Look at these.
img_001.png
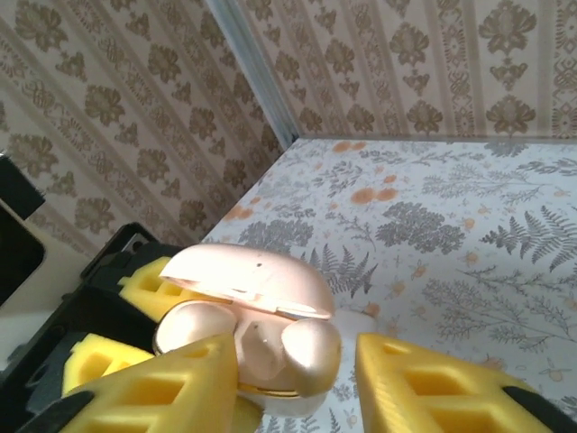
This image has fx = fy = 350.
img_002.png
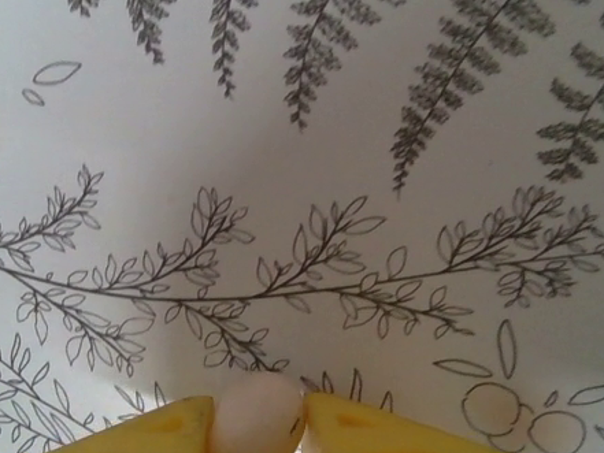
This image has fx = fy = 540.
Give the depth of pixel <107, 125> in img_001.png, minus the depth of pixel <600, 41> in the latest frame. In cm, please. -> 54.6 centimeters
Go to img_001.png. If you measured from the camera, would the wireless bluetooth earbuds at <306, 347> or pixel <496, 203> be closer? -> the wireless bluetooth earbuds at <306, 347>
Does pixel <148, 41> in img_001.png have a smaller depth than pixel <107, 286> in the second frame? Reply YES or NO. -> NO
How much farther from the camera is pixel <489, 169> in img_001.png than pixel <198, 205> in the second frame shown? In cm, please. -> 43.1 centimeters
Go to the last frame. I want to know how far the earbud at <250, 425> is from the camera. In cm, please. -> 8.3 centimeters
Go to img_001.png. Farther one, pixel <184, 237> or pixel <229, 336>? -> pixel <184, 237>
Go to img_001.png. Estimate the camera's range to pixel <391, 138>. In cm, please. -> 70.0 centimeters
